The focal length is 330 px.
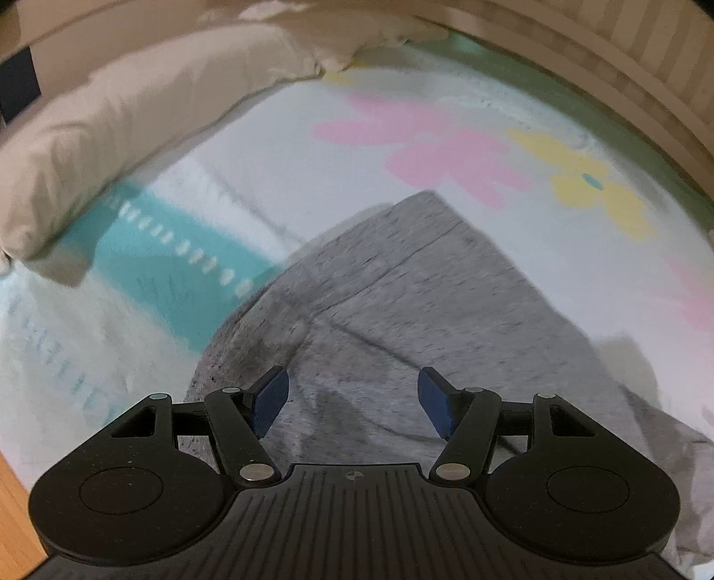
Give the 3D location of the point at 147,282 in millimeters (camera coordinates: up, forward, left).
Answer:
(13, 231, 170)

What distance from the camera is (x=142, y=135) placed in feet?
0.968

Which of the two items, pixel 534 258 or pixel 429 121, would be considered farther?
pixel 429 121

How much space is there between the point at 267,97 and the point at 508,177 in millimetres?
367

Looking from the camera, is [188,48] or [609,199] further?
[609,199]

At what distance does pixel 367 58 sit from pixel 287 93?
281 mm

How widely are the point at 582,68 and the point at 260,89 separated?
1.003 meters

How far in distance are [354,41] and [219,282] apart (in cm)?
63.1

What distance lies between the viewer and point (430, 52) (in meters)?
0.689

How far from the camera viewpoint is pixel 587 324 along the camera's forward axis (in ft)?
0.920

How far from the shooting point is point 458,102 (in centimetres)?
50.8

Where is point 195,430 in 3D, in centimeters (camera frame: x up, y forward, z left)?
(-4.1, 8.9, 5.1)

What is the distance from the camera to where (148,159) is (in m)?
0.311

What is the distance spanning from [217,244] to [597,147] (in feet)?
2.636

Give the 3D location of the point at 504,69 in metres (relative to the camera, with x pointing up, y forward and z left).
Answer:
(0.669, 0.735, -0.427)

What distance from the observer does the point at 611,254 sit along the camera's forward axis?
352 millimetres

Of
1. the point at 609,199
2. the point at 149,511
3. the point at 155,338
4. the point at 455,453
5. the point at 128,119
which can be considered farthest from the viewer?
the point at 609,199

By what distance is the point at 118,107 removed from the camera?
0.250 metres

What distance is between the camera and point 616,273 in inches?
13.13

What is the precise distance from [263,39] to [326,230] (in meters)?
0.391

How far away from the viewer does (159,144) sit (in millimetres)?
324

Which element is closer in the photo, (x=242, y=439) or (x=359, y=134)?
(x=242, y=439)

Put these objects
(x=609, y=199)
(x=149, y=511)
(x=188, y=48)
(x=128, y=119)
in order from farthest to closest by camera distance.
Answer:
1. (x=609, y=199)
2. (x=188, y=48)
3. (x=128, y=119)
4. (x=149, y=511)
